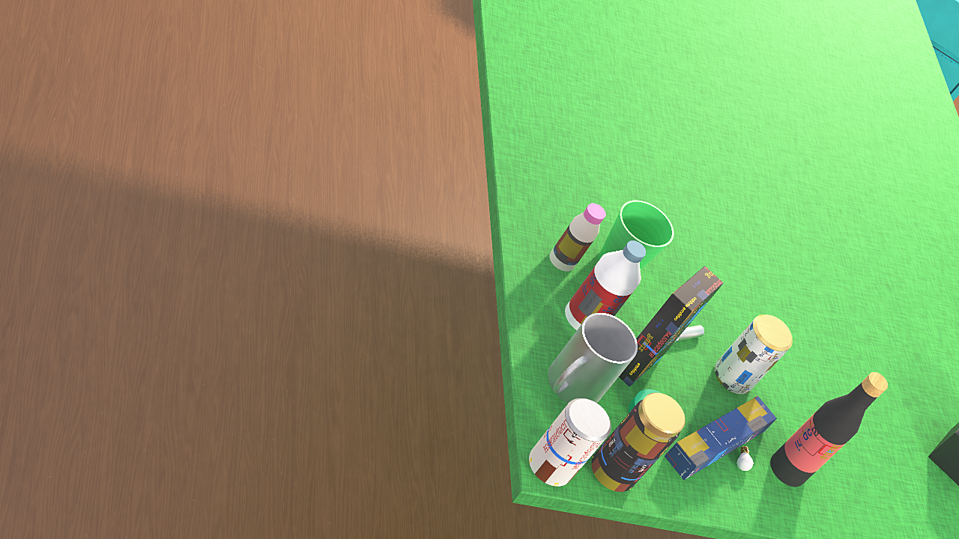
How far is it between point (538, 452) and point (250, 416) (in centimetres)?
94.5

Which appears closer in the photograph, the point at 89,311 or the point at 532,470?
the point at 532,470

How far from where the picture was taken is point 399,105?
3.517 m

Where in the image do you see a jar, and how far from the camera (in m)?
[638,442], 1.980 m

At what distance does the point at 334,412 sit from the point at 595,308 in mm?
860

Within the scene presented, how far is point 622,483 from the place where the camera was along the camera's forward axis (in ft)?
6.695

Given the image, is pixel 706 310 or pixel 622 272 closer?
pixel 622 272

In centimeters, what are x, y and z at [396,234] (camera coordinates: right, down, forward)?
(-17.7, -7.5, 325.2)

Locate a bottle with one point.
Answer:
(825, 433)

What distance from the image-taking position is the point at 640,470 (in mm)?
2020

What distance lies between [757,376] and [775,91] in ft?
2.545

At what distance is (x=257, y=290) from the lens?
9.852 feet

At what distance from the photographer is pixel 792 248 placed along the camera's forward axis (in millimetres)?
2552

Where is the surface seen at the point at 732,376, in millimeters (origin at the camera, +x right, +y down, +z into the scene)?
(375, 159, 2252)

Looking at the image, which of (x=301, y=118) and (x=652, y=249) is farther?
(x=301, y=118)

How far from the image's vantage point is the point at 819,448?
84.03 inches

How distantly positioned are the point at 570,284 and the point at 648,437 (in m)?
0.380

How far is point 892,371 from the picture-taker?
2.456 m

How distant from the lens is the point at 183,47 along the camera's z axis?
3.349 metres
